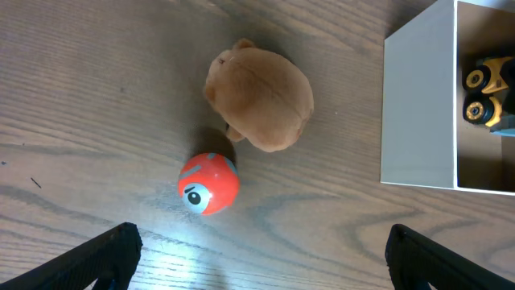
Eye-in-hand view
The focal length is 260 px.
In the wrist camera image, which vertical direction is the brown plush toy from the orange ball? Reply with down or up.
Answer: up
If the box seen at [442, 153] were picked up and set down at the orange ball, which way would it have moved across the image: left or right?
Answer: left
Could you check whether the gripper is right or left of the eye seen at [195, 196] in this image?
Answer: right
